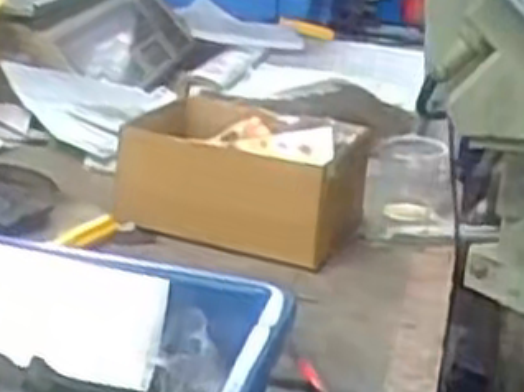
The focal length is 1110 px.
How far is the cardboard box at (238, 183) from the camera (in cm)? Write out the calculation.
Opposite edges: (118, 149), (363, 201)
True size ~ 17.4 cm
Apparent size = sqrt((363 - 118)**2 + (201 - 149)**2) = 250 px
Depth = focal length * true size / apparent size = 1110 * 17.4 / 250 = 77.3 cm
